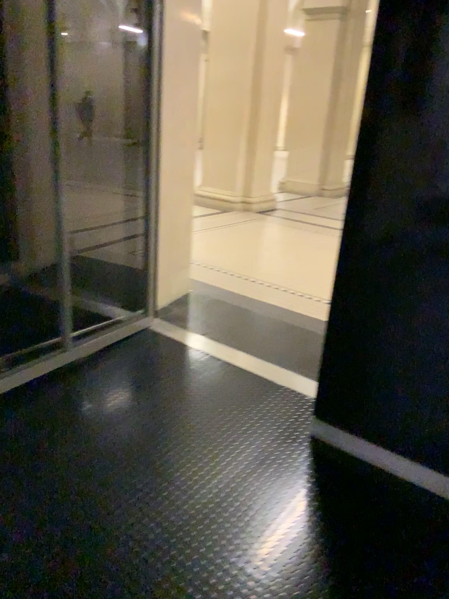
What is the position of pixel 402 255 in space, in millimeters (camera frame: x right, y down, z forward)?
(670, -142, 1866)

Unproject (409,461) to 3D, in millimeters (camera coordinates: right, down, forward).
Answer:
(755, 683, 2025)

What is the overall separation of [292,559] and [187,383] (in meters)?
1.16

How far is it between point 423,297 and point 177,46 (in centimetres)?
224

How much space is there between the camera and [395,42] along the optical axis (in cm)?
170

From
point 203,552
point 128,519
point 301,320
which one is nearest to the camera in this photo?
point 203,552

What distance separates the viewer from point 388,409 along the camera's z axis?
2.04 metres

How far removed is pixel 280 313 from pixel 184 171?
1.23 m

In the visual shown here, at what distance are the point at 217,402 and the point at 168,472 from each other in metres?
0.55

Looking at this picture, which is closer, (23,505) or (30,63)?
(23,505)

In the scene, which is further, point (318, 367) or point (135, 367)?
point (135, 367)

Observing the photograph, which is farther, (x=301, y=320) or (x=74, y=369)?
(x=301, y=320)

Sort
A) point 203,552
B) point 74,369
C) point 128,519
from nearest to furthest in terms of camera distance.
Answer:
point 203,552 < point 128,519 < point 74,369

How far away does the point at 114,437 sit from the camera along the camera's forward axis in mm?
2254

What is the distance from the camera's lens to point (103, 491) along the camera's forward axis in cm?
195

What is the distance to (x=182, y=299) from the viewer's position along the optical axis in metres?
3.81

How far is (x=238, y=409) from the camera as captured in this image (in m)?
2.48

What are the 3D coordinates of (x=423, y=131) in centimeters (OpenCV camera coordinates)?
(69, -56, 173)

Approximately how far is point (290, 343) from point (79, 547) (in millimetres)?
1826

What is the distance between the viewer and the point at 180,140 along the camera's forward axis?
336 cm

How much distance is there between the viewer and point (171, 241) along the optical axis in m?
3.56

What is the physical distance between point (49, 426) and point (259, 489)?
1.01 metres

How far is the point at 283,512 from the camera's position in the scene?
1882 mm
